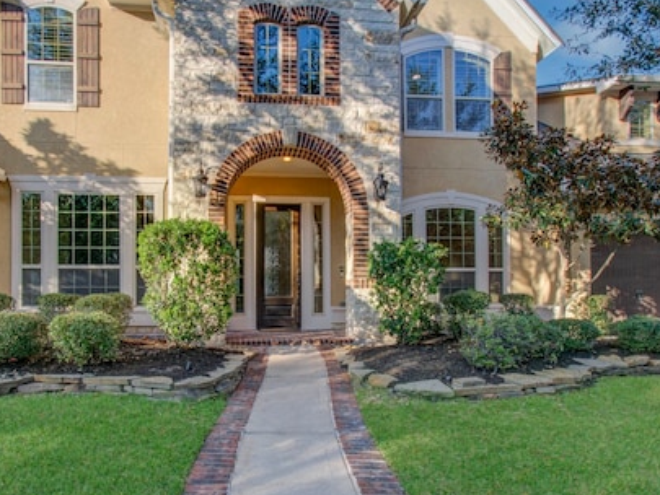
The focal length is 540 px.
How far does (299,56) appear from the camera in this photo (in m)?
9.27

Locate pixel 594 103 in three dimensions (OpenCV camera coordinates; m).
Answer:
(5.92, -3.23, 12.60)

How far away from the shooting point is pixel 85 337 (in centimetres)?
622

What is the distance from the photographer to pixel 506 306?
10524mm

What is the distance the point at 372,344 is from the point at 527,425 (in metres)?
3.89

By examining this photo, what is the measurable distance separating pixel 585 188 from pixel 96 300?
7.42 meters

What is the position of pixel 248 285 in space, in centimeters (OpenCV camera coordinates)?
(-159, 75, 1038)

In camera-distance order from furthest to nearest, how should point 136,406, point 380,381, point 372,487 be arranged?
1. point 380,381
2. point 136,406
3. point 372,487

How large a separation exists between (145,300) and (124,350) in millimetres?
766

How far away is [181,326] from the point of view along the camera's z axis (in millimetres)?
7323

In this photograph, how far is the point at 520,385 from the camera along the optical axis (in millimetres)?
6174

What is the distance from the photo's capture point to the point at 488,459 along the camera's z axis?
413 centimetres

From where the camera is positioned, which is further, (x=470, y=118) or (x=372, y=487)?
(x=470, y=118)

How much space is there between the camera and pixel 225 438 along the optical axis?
472 centimetres

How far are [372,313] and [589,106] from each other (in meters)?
7.62

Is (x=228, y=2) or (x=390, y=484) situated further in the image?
(x=228, y=2)

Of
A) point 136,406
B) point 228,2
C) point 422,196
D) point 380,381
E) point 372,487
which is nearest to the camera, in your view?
point 372,487

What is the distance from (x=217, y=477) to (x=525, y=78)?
10.4m

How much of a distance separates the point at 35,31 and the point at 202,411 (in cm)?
811

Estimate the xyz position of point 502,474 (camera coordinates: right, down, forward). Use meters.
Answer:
(1.23, 1.62, 3.84)

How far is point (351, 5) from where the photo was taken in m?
9.29

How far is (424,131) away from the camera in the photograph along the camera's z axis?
10922 mm

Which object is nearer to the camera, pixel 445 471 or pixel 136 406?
pixel 445 471
